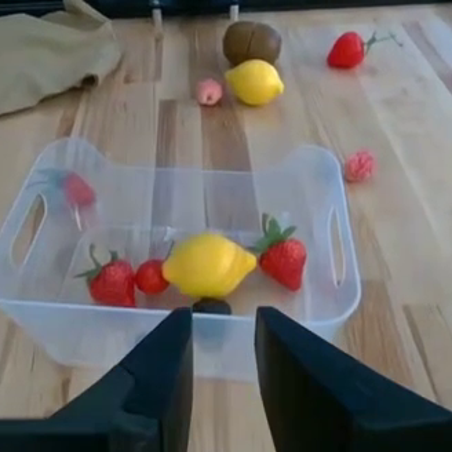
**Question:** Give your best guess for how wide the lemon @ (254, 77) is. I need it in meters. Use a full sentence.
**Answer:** The width of the lemon @ (254, 77) is 0.048 meters.

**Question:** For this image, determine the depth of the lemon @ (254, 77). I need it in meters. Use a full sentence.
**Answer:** The camera is separated from the lemon @ (254, 77) by 0.453 meters.

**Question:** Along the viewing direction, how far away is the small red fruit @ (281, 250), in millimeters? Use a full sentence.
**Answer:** The z-distance from the camera to the small red fruit @ (281, 250) is 308 millimeters.

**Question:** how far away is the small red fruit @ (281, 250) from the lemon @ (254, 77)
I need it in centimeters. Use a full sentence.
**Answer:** The distance from the lemon @ (254, 77) to the small red fruit @ (281, 250) is 22.6 centimeters.

